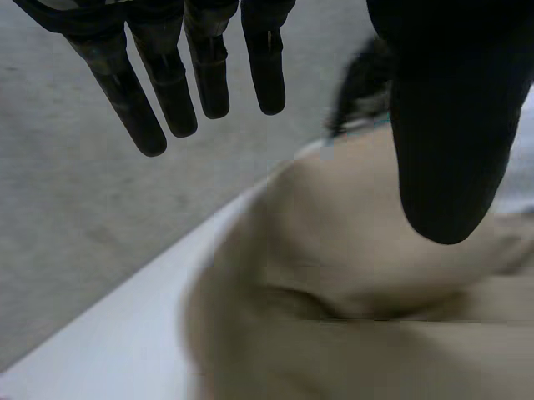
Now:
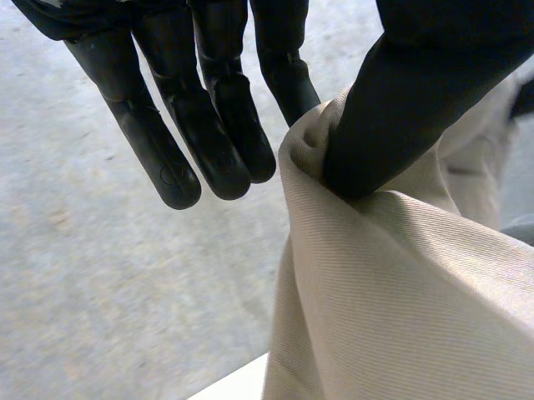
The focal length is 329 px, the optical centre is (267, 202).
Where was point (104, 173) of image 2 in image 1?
out of view
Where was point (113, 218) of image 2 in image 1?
out of view
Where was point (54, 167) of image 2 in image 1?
out of view
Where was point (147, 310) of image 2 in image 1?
out of view
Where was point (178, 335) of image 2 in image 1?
[3, 285]
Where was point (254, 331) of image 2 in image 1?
[106, 261]
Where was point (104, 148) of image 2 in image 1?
out of view
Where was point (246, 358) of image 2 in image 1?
[103, 291]
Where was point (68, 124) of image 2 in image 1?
out of view
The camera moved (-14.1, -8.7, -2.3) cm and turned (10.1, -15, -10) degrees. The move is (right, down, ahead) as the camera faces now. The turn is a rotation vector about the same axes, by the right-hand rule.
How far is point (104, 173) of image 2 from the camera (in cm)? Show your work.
Match in image 1: out of view, so can't triangulate
Estimated depth ≈ 61.5 cm
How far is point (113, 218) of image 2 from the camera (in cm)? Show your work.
Match in image 1: out of view, so can't triangulate
Estimated depth ≈ 61.3 cm
